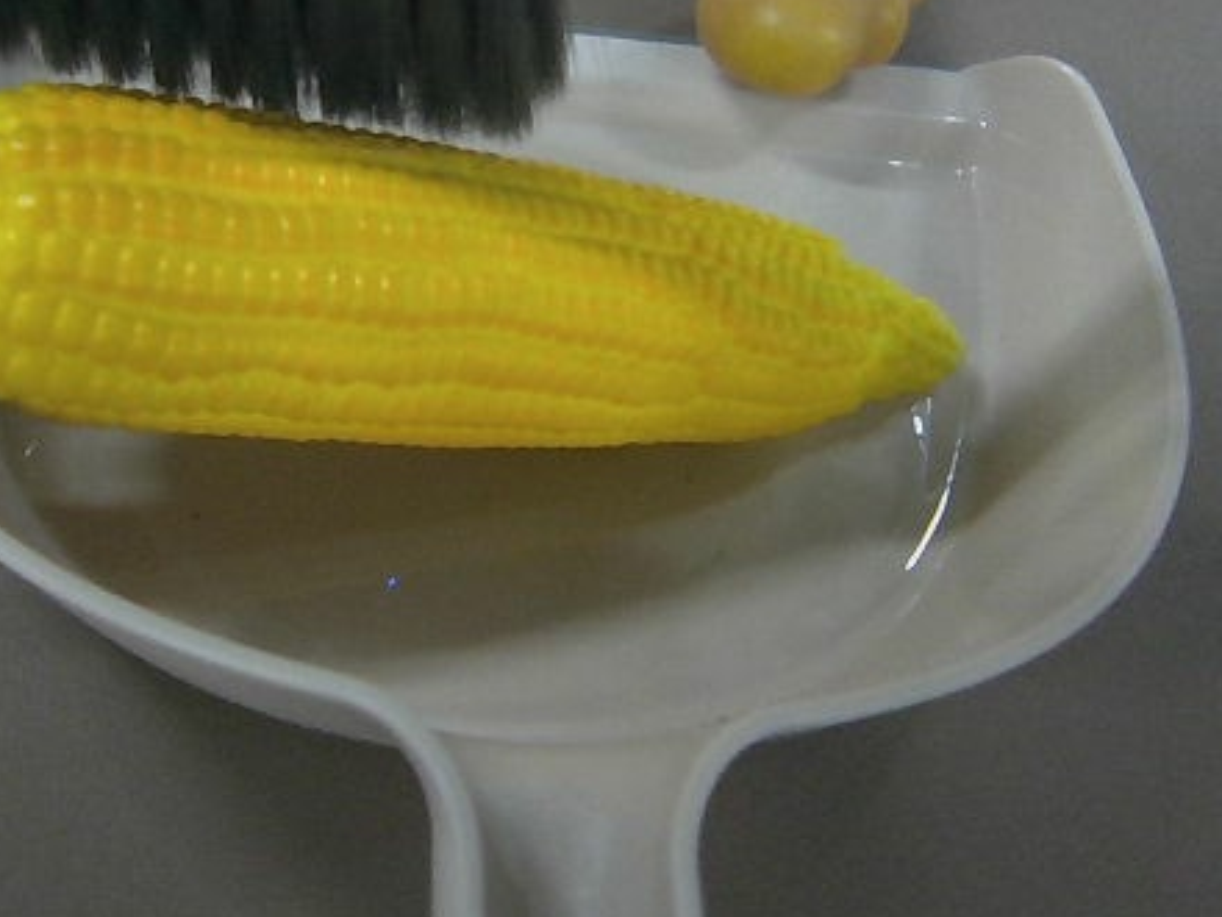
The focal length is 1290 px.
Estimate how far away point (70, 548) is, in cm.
21.8
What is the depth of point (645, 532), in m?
0.23
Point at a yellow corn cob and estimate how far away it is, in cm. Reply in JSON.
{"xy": [154, 265], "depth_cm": 17.3}
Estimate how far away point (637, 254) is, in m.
0.20
